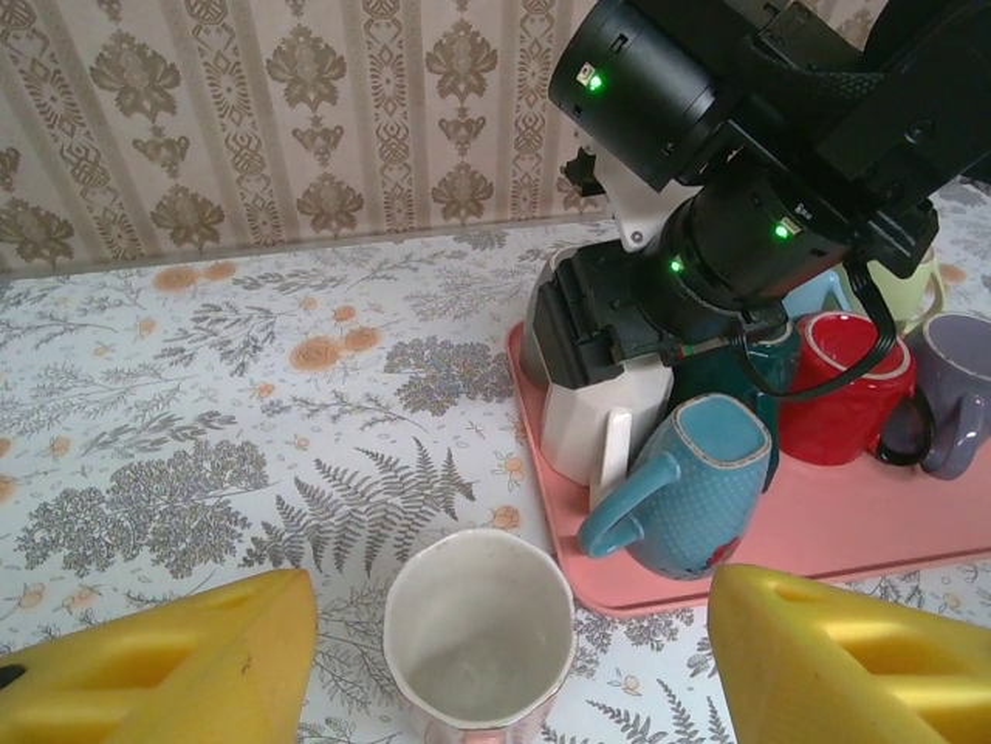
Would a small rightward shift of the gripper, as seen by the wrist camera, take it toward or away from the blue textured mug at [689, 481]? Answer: toward
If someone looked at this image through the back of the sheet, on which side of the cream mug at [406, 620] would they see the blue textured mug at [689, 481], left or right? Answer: left
